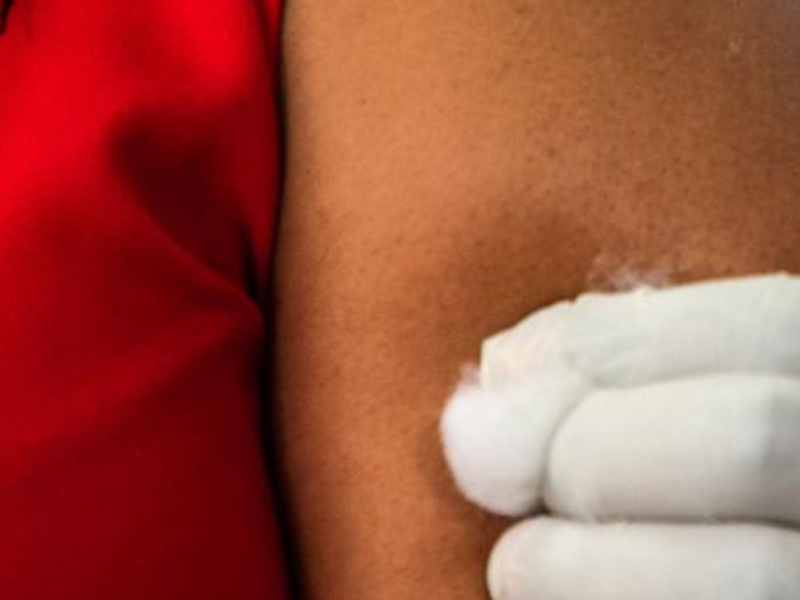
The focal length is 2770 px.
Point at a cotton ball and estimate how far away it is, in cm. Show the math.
Location: (507, 438)
Edge pixels: (471, 501), (551, 369)
Apparent size = sqrt((551 - 471)^2 + (501 - 369)^2) = 154 px
Actual size: about 2.0 cm
Distance from the camera = focal length * actual size / apparent size = 2770 * 2.0 / 154 = 36.0 cm
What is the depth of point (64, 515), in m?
0.34
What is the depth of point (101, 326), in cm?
34.7
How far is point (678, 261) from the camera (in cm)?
37.8
